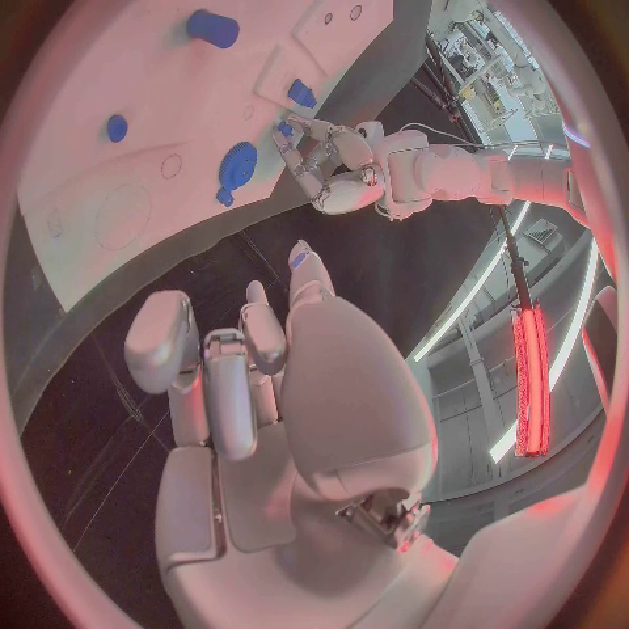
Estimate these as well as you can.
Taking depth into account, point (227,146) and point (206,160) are 3 cm apart.
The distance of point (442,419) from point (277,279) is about 303 cm.
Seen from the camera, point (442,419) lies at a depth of 217 cm.
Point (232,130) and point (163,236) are 14 cm apart.
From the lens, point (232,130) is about 16 cm away.
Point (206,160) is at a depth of 16 cm.
